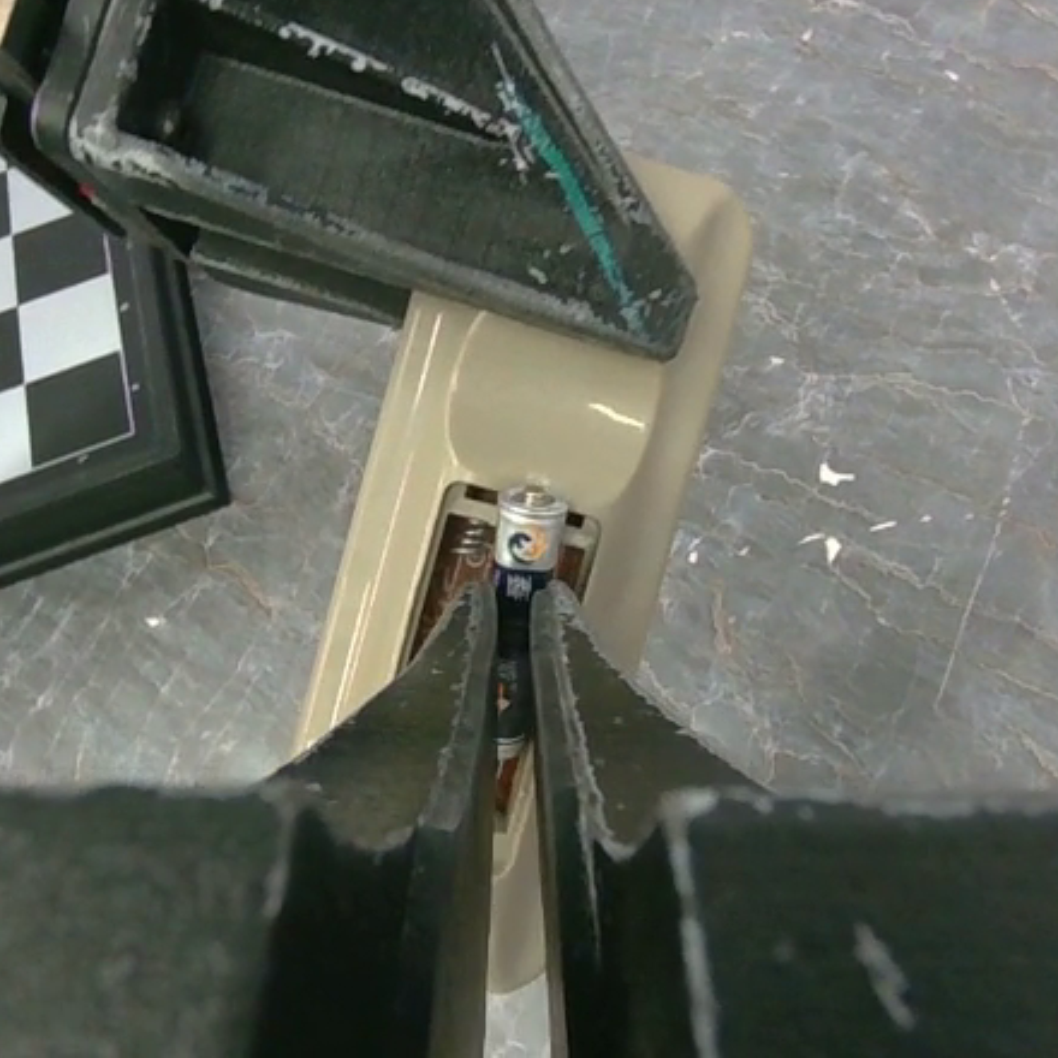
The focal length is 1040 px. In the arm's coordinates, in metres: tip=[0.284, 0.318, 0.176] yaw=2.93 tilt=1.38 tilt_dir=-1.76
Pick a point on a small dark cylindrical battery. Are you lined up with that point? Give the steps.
Small dark cylindrical battery: at (527, 506)
Where the gripper would land if lowered vertically: (609, 816)
Offset right in the picture ~ 0.003 m
Offset up in the picture ~ 0.012 m
Picture right, in the arm's axes = (cos(yaw), sin(yaw)) = (cos(2.93), sin(2.93)) = (-0.978, 0.210)
Picture up, in the arm's axes = (-sin(yaw), cos(yaw)) = (-0.210, -0.978)
Move = offset right * picture right + offset up * picture up = 0.003 * (-0.978, 0.210) + 0.012 * (-0.210, -0.978) = (-0.005, -0.011) m
Target = tip + move = (0.284, 0.318) + (-0.005, -0.011) = (0.279, 0.307) m
Length of the move = sqrt((-0.005)**2 + (-0.011)**2) = 0.012 m
Lined up (within 0.02 m)? 0.012 < 0.02, so yes
